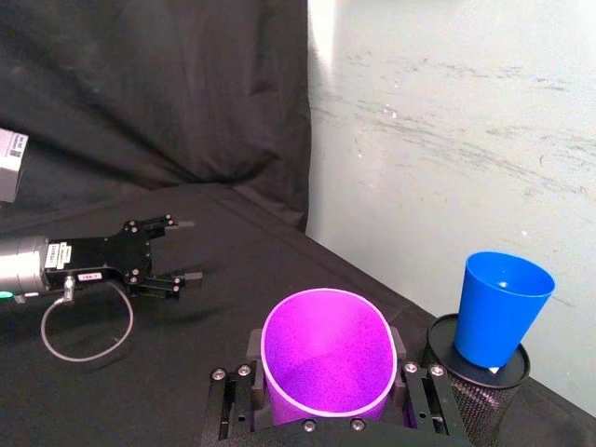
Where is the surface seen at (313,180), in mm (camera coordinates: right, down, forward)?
(47, -130, 1085)

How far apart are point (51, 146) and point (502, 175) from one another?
2.652 ft

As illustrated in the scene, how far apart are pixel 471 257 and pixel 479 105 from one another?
44.8 cm

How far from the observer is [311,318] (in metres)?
0.168

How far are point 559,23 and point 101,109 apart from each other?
76.1 cm

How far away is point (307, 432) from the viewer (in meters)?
0.107

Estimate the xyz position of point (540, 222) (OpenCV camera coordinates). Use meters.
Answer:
(0.407, -0.003, 0.609)

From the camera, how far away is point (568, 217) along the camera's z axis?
1.884ft

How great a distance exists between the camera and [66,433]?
0.333 m

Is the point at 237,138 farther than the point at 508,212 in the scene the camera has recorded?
Yes

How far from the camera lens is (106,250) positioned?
38.7 centimetres

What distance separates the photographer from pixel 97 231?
2.186ft

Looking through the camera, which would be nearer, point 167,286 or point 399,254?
point 167,286

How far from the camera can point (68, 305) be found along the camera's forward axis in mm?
481

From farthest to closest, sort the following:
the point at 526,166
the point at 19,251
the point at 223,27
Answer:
the point at 223,27
the point at 526,166
the point at 19,251

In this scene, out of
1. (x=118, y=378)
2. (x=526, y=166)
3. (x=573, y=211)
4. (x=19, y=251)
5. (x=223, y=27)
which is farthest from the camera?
(x=223, y=27)

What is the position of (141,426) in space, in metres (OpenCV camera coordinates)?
(-0.147, 0.191, 0.343)

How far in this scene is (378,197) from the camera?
892 mm

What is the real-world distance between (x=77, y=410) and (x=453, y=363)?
353 mm

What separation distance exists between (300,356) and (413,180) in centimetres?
69.1

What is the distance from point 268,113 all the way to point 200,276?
0.503 meters

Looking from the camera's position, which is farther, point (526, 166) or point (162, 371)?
point (526, 166)

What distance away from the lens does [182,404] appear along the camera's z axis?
0.364 metres
